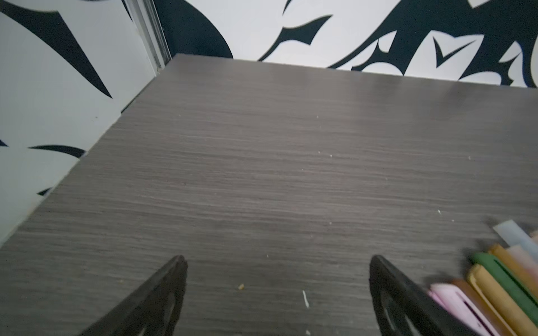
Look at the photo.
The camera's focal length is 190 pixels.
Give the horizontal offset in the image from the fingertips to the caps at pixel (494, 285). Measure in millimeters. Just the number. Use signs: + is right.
168
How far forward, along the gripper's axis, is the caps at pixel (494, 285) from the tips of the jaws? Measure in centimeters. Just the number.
2.5
